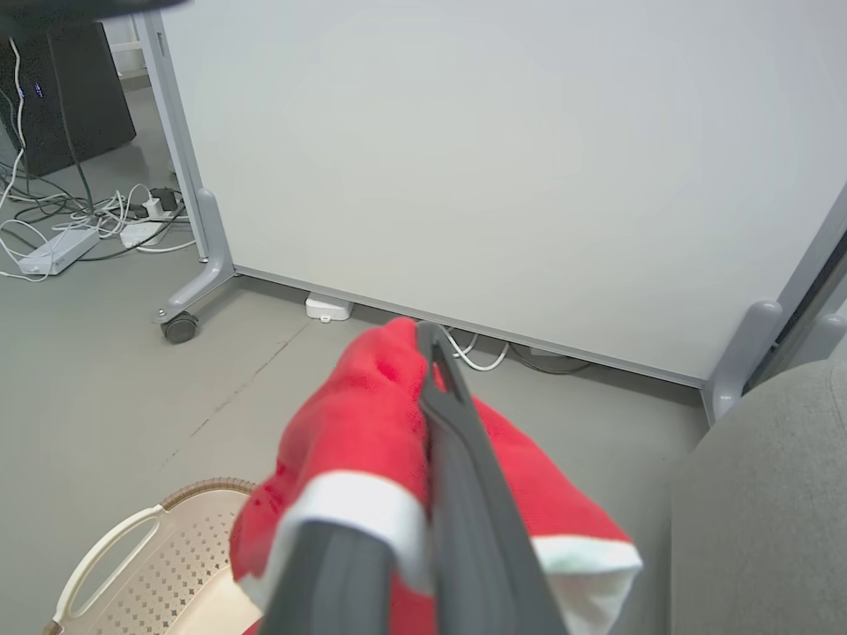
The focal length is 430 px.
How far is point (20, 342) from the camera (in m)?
0.82
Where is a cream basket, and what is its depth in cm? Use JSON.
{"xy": [156, 556], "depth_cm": 41.2}
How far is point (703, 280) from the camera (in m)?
0.58
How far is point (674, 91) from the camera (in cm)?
47.4
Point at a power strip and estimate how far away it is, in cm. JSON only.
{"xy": [60, 251], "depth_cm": 105.6}
